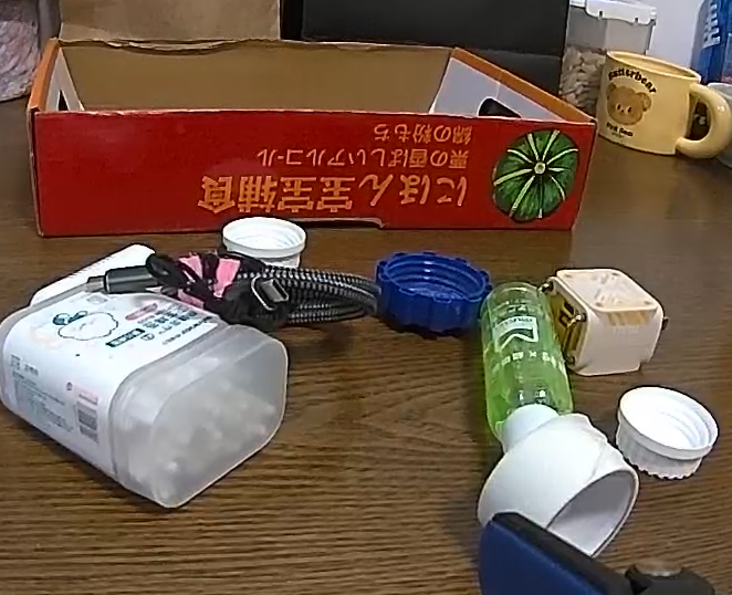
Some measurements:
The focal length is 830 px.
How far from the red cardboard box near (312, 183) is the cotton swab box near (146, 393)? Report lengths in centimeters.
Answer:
23.0
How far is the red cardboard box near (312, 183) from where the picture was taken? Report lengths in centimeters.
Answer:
44.1
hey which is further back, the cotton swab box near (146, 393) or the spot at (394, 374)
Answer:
spot at (394, 374)
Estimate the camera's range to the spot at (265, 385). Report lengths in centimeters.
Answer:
26.7
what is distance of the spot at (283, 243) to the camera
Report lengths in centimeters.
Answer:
40.0
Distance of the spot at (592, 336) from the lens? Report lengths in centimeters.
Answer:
34.0
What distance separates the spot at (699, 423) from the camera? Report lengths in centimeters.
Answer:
29.8
